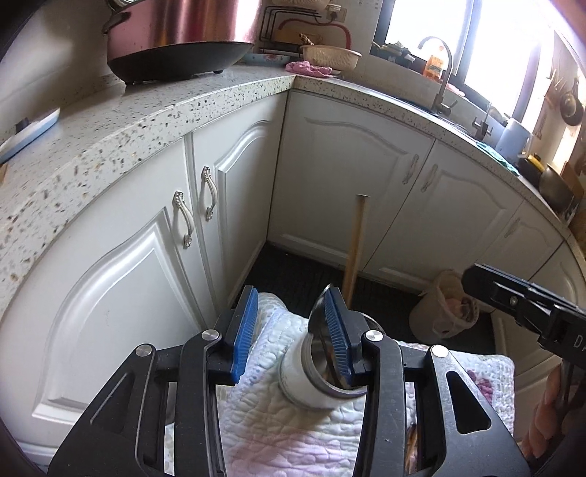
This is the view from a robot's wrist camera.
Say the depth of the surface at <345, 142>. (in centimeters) 62.6 centimeters or so.
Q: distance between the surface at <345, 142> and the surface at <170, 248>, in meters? I'd say 0.565 meters.
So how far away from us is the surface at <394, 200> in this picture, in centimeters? Looks like 70.3 centimeters.
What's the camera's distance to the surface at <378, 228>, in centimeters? It's 80.3 centimeters away.
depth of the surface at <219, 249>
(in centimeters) Looks like 51.0 centimeters.
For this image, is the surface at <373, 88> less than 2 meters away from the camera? Yes.
